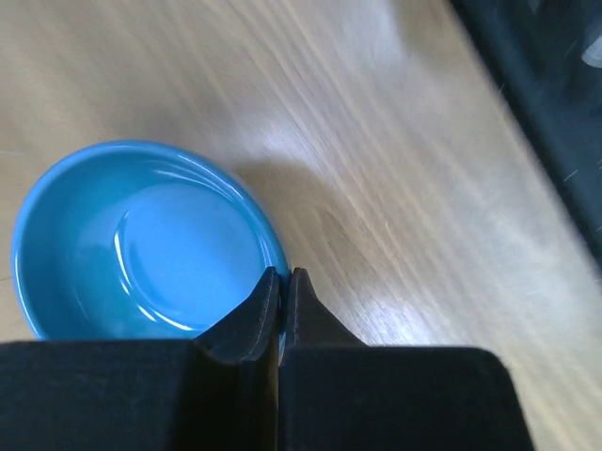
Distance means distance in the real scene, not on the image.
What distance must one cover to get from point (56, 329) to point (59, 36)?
0.591 ft

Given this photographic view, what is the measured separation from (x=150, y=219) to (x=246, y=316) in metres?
0.10

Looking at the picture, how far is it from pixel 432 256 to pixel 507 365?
81mm

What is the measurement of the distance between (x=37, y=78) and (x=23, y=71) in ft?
0.03

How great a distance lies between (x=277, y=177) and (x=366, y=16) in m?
0.10

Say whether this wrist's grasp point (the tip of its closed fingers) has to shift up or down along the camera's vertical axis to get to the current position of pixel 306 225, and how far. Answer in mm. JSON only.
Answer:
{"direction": "up", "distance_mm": 21}

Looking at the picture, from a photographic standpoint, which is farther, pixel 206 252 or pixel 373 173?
pixel 373 173

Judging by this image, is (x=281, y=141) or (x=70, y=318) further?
(x=281, y=141)

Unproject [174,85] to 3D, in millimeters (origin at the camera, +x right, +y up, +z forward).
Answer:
(-77, 87, 220)

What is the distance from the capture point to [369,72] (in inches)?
7.97

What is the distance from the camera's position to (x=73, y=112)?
23.2 cm

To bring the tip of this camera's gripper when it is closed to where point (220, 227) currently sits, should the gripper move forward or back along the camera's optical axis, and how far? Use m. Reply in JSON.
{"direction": "forward", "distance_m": 0.020}

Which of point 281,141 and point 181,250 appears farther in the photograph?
point 281,141

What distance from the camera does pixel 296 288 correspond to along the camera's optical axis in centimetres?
11.7

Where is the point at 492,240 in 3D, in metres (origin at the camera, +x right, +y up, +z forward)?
(0.107, -0.006, 0.208)

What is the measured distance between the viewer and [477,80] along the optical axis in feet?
0.64

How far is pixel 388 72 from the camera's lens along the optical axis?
0.20 m

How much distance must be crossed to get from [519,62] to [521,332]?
0.492 ft

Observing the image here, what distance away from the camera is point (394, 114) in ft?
0.67

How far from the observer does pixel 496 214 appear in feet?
0.67

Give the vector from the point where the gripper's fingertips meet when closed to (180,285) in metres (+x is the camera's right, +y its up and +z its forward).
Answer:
(-0.053, -0.008, 0.028)

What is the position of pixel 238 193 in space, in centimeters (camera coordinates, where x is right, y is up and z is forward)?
(-2.4, 1.3, 13.4)

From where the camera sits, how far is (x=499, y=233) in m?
0.21

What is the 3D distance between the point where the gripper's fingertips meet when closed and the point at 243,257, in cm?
3.1

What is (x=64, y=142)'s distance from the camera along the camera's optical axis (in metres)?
0.24
